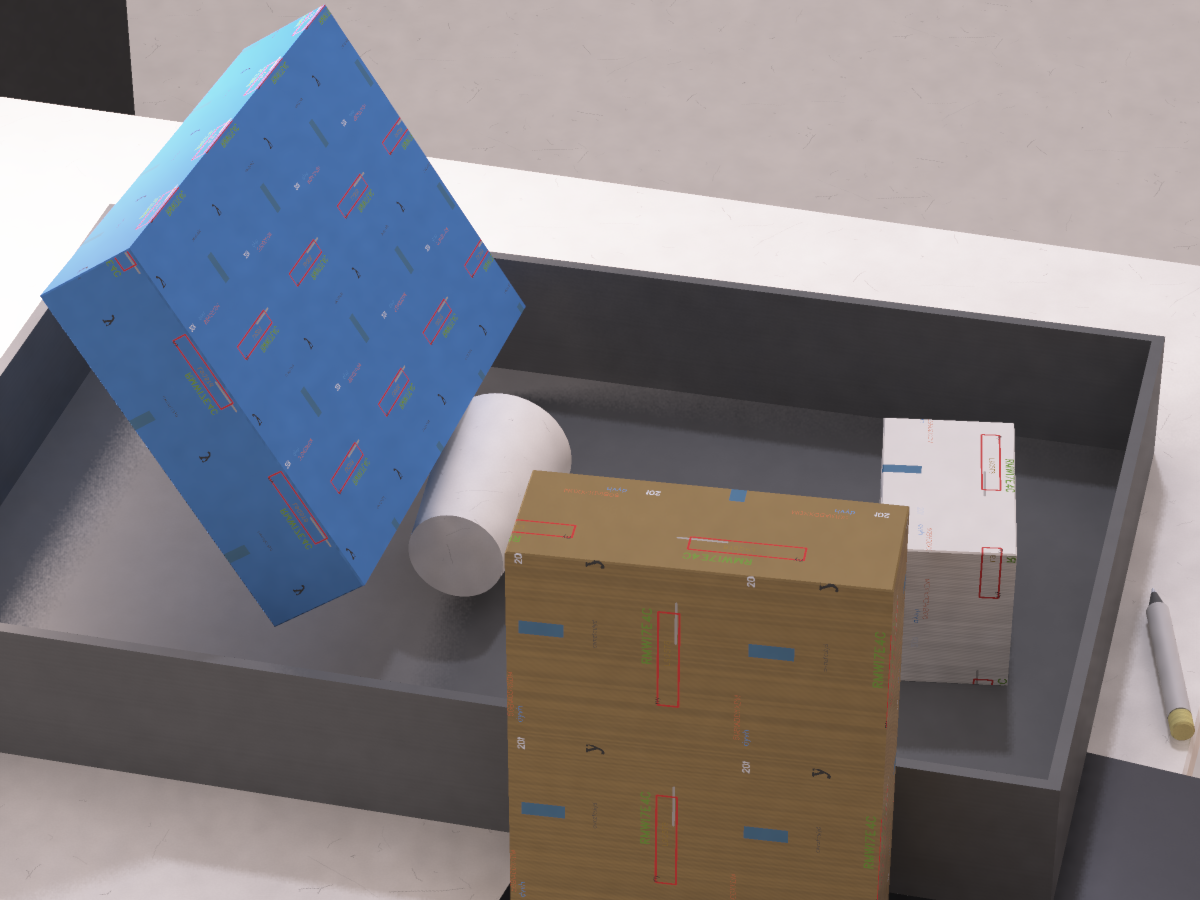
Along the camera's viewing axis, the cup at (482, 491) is 1.94 meters out.
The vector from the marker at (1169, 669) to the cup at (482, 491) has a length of 0.36 meters.
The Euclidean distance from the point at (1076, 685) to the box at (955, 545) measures 0.11 meters.
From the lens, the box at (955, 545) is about 1.87 meters away.
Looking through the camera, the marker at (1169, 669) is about 1.90 meters away.
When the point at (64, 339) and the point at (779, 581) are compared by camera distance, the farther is the point at (64, 339).
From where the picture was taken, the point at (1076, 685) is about 1.79 meters away.
